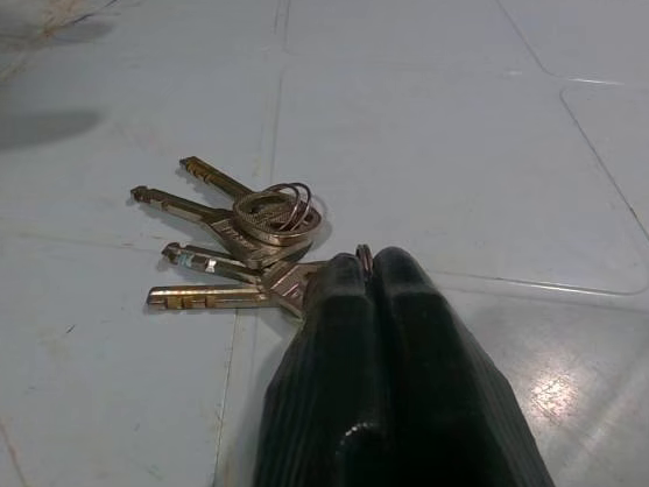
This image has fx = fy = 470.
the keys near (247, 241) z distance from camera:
12.8cm
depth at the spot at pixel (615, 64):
21.0cm
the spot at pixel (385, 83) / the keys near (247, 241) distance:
10.2cm
